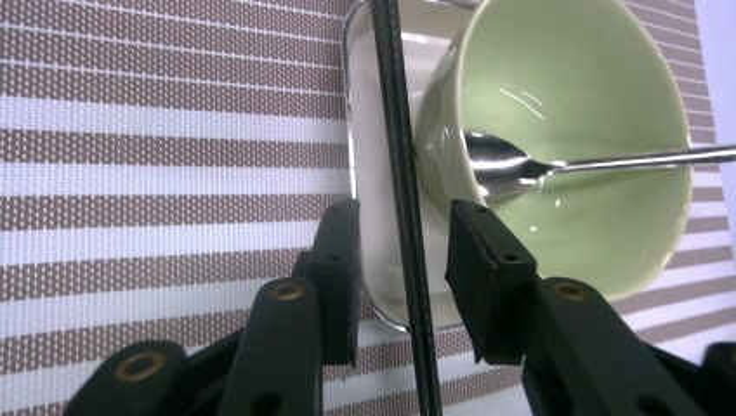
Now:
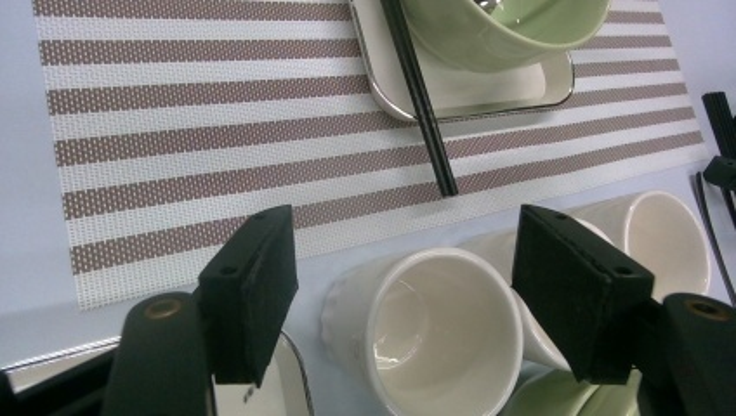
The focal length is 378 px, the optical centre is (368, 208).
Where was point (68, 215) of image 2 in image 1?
out of view
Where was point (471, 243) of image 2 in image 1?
out of view
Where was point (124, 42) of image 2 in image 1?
[24, 197]
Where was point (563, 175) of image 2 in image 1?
hidden
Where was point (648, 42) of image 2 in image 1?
[699, 195]
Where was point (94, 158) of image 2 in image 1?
out of view
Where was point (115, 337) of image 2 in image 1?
out of view
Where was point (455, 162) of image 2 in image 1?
[451, 359]
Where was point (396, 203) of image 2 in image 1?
out of view
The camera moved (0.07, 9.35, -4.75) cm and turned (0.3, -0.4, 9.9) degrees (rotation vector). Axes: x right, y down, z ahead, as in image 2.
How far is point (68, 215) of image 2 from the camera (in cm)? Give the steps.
Match in image 1: out of view, so can't triangulate
Depth by eye ≈ 15.4 cm
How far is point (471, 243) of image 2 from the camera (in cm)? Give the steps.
Match in image 1: out of view, so can't triangulate
Depth by eye ≈ 20.2 cm
